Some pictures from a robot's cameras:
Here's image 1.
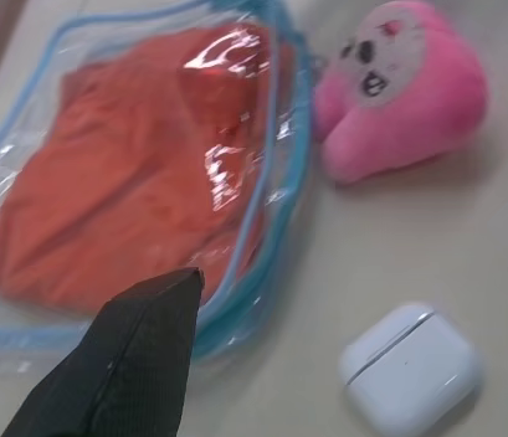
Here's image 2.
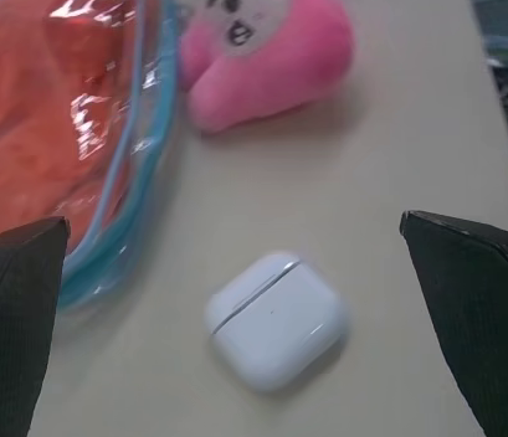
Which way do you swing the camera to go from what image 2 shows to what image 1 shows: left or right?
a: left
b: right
a
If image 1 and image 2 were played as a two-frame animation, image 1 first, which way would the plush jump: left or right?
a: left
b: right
a
